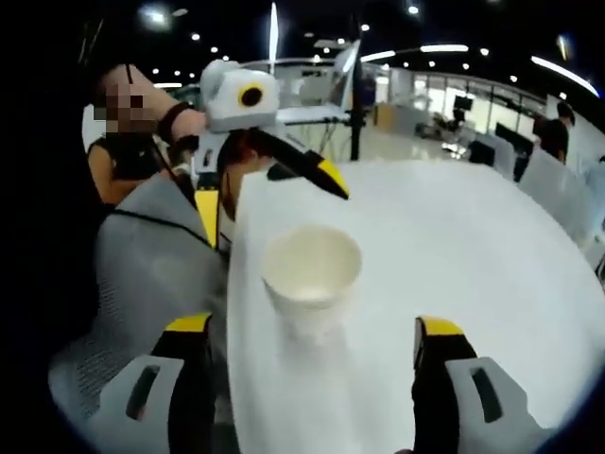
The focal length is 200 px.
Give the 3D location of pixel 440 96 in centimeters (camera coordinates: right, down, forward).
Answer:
(312.2, -326.2, 332.7)

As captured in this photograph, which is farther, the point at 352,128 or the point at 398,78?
the point at 398,78

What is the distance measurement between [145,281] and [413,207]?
0.479 metres

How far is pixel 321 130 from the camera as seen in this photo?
53.4 centimetres

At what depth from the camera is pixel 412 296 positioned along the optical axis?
0.229m

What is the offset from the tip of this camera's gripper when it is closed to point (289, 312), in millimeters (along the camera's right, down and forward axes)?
(-28, 3, 6)

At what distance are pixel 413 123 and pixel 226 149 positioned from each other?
5257 millimetres

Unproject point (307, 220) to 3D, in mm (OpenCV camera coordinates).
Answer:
(-9, -18, 365)

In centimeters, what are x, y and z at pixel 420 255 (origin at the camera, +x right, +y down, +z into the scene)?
(17.1, 4.0, 28.6)

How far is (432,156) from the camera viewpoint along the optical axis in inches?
133.42

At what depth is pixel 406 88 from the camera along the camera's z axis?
3.635 meters

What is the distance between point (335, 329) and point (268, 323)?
7.5 cm

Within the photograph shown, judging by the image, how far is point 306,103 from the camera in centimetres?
488.1

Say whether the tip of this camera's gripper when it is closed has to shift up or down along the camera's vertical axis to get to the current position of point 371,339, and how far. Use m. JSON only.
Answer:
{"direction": "down", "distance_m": 0.063}

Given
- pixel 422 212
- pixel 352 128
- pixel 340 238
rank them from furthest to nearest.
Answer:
pixel 352 128 > pixel 422 212 > pixel 340 238

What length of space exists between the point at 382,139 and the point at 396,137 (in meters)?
0.592

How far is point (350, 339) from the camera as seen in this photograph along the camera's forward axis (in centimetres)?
19.3

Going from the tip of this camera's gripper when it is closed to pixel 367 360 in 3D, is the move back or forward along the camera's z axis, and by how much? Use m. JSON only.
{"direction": "forward", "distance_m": 0.043}

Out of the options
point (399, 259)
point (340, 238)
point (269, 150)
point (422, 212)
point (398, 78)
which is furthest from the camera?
point (398, 78)

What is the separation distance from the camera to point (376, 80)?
3.853m

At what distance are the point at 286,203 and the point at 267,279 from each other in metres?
0.292

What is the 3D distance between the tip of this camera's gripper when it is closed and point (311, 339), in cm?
9.2

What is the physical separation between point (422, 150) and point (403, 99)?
158.1cm

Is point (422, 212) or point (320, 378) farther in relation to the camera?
point (422, 212)

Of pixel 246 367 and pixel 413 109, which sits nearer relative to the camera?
pixel 246 367

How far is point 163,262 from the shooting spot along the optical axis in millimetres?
192

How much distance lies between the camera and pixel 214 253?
28.3 cm
